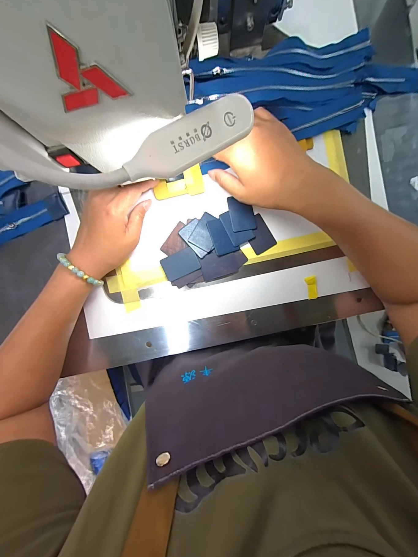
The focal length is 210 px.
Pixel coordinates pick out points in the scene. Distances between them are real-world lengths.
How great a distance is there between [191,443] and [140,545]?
0.064 metres

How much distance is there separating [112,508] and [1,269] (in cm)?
34.0

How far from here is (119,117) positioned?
13.4cm

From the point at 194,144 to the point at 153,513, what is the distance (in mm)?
267

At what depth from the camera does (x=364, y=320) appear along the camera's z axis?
0.569m

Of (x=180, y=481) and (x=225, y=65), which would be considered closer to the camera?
(x=180, y=481)

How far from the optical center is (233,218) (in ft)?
1.003

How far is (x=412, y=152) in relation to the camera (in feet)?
1.015

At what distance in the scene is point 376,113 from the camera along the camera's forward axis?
310mm

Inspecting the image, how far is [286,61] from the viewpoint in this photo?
28.8cm

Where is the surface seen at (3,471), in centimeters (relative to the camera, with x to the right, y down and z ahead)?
(-18.3, 17.2, 18.6)

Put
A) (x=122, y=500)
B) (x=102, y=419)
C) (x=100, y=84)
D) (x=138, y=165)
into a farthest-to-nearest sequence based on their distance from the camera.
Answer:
1. (x=102, y=419)
2. (x=122, y=500)
3. (x=138, y=165)
4. (x=100, y=84)

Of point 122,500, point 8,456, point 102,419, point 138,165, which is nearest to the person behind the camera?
point 138,165

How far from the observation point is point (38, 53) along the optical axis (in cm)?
9.2

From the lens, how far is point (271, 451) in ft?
0.570

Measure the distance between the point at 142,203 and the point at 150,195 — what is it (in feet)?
0.077

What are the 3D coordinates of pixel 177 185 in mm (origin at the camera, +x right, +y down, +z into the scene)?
(-45, -132, 303)

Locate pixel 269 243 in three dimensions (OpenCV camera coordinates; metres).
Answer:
(0.088, -0.051, 0.311)

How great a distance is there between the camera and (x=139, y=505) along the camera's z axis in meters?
0.159

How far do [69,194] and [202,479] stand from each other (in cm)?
37.2

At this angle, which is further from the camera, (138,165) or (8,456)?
(8,456)

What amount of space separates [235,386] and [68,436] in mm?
477

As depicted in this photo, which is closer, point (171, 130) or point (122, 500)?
point (171, 130)
